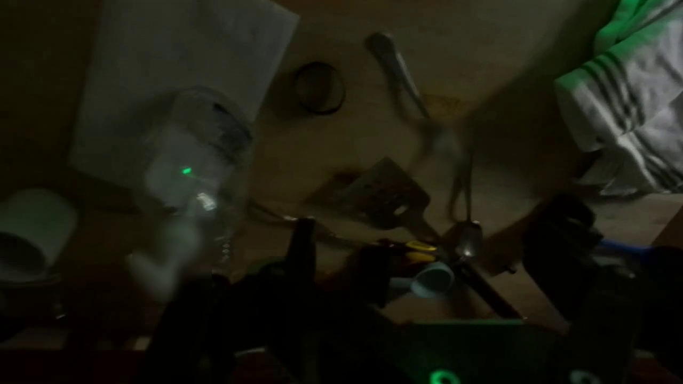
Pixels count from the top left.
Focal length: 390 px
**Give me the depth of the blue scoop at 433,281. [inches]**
25.8 inches

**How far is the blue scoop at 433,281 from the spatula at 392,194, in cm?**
19.4 centimeters

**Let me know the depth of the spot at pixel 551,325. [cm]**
82.4 centimeters

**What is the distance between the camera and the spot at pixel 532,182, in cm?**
58.7 centimeters

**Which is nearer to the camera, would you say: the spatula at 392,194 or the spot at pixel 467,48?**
The spot at pixel 467,48

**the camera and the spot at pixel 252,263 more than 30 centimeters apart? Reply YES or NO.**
YES

